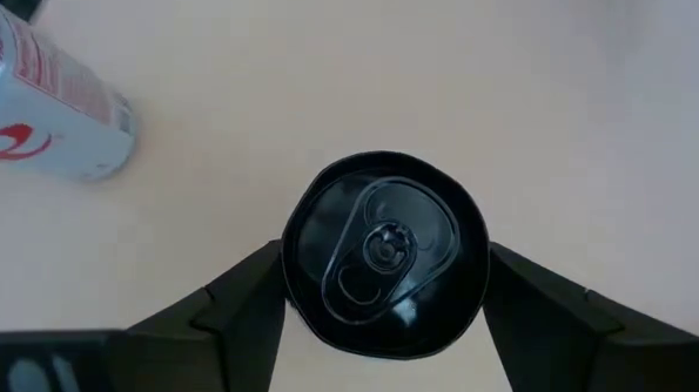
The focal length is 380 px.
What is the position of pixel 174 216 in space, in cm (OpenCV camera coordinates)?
(-10.8, 1.3, 23.5)

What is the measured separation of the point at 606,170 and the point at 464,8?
156 millimetres

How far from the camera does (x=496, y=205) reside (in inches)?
10.21

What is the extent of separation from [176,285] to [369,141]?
151 millimetres

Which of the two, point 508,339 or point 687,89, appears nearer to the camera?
point 508,339

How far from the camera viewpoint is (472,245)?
9.4cm

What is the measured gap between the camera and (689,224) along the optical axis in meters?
0.272

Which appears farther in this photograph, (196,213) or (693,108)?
(693,108)

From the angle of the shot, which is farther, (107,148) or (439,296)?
(107,148)

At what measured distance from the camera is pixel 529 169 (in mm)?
266

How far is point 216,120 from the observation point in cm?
25.0

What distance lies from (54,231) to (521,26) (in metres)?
0.343

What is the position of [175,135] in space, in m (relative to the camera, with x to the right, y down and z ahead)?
(-0.113, -0.039, 0.245)

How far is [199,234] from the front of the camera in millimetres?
234

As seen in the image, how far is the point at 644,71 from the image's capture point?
11.21 inches

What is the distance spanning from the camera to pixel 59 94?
0.163 metres

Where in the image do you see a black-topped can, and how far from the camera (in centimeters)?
(385, 256), 9.1 centimeters

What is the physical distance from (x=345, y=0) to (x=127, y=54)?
6.10 inches
